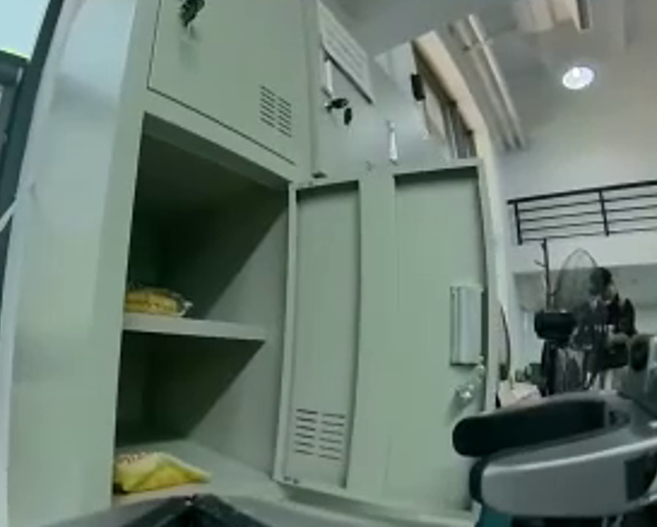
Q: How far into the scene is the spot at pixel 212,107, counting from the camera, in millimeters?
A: 422
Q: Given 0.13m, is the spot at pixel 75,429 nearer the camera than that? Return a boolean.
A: false
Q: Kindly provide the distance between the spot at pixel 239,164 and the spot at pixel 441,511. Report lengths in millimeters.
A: 486
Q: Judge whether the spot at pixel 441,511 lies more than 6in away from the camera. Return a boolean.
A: true
